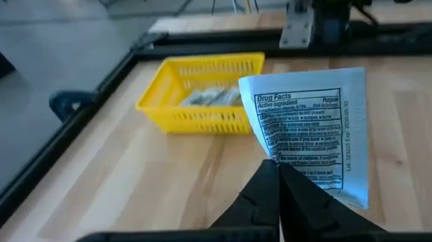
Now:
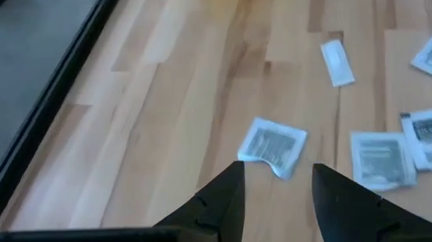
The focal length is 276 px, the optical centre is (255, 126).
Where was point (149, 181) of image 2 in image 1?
out of view
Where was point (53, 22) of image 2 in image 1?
[38, 105]
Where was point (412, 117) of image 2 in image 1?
out of view
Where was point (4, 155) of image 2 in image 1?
out of view
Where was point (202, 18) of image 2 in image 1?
[163, 173]
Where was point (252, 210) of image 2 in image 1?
out of view
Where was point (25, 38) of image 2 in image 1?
[3, 119]
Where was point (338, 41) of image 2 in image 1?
hidden
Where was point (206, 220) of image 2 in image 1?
on the gripper
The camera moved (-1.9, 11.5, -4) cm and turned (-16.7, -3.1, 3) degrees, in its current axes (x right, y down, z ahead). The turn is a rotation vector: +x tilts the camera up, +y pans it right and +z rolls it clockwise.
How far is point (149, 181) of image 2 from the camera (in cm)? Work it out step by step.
In image 1: out of view, so can't triangulate
Estimated depth ≈ 28.7 cm
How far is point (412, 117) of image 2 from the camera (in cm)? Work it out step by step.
In image 1: out of view, so can't triangulate
Estimated depth ≈ 25.3 cm
